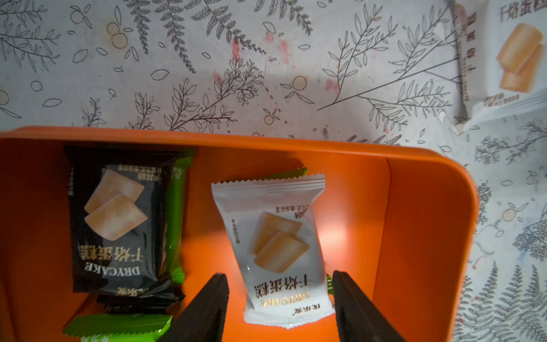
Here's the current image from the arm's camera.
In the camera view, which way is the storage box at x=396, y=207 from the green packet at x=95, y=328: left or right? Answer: right
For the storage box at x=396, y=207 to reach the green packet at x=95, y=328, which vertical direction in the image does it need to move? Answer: down
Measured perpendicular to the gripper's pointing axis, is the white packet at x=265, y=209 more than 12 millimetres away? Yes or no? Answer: Yes.
